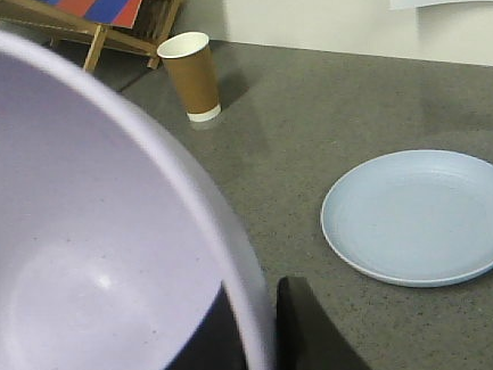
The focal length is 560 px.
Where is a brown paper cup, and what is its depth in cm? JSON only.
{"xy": [185, 54], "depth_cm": 96.5}
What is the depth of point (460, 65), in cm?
94.4
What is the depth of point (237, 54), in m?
1.18
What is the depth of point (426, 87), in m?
0.91
